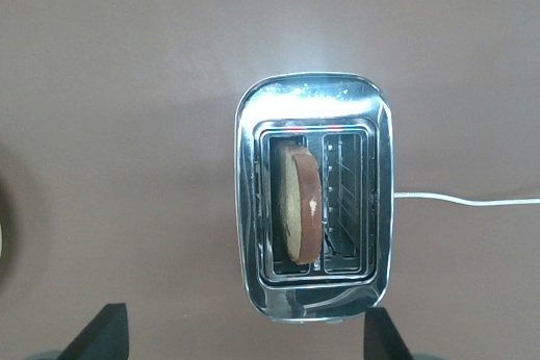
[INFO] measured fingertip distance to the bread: 0.181 m
